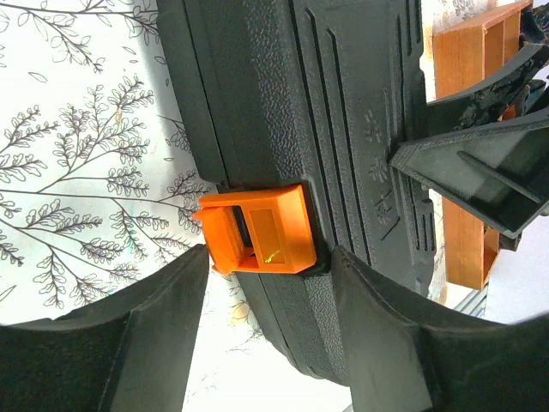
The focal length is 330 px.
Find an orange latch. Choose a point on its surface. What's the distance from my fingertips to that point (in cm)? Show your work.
Where the fingertips would meet: pixel (268, 252), depth ~ 14.9 cm
Orange latch: pixel (275, 212), depth ~ 13.1 cm
Ahead = object depth - fingertip depth = 13.1 - 14.9 = -1.8 cm
Right of the fingertips ~ 0.3 cm
Down from the fingertips ~ -1.8 cm
Straight-line distance = sqrt(ahead**2 + right**2 + down**2) = sqrt((-1.8)**2 + 0.3**2 + (-1.8)**2) = 2.6 cm
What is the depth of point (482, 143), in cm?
17.6
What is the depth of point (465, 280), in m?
0.481
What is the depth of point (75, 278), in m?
0.136
